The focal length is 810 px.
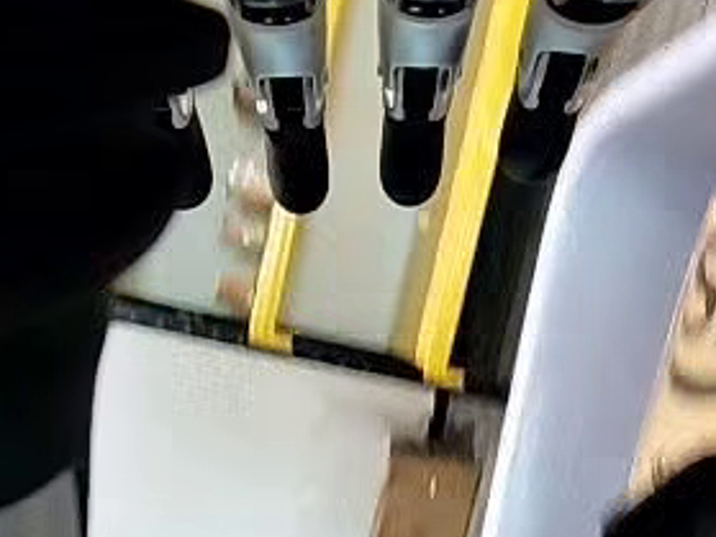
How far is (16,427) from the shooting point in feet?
0.208

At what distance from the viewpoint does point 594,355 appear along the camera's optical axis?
369 millimetres

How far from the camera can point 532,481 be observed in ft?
1.239

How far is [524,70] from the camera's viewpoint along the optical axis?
5.88 inches

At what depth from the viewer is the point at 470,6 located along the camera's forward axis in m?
0.141

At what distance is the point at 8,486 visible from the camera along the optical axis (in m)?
0.065

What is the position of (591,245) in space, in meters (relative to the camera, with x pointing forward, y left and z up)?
(0.366, -0.106, 0.010)

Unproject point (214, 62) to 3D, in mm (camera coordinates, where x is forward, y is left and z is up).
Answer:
(67, 12, 16)

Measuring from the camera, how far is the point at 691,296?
0.937 ft

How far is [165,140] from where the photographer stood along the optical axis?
0.218ft

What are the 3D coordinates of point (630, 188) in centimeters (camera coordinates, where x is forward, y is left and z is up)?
(35.4, -11.9, 3.4)

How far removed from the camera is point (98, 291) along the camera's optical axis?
0.065 metres
